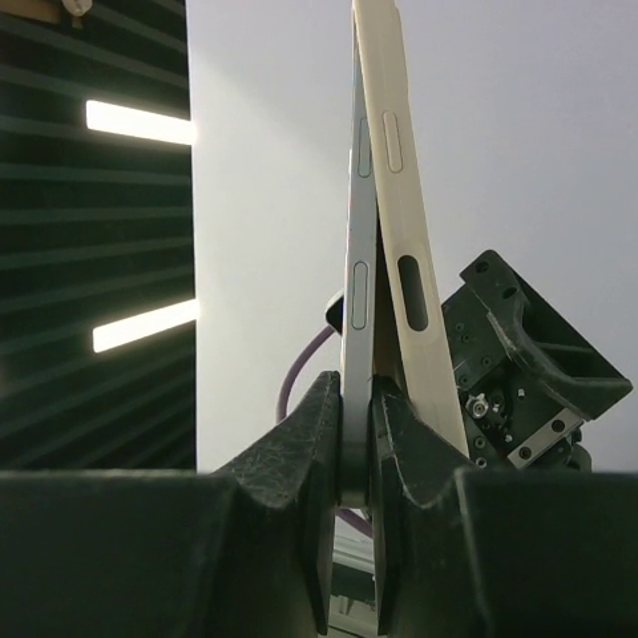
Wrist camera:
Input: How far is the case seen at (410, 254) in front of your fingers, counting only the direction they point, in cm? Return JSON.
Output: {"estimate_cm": 1.2}
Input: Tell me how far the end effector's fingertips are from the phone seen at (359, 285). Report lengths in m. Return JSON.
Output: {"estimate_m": 0.036}
